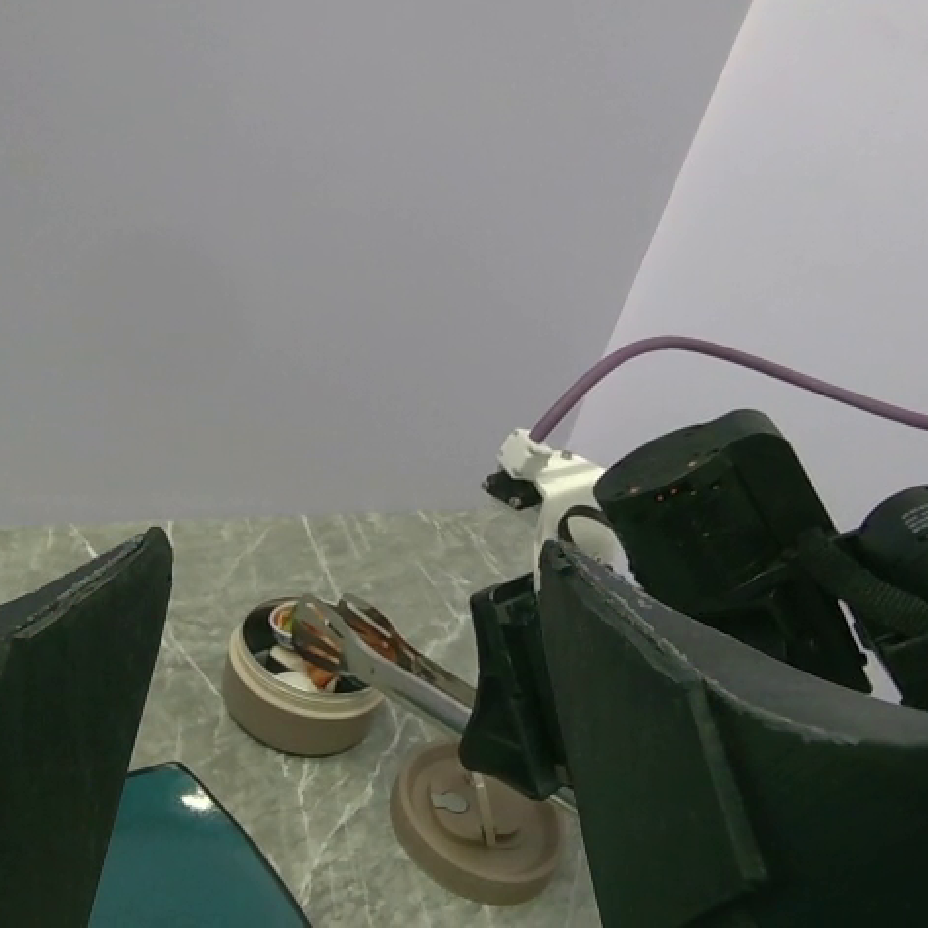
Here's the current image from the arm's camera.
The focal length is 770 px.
the tan lid located at (488, 840) left-right relation to gripper = Right
gripper advance to level with the tan lid located at (488, 840) = 4.0 cm
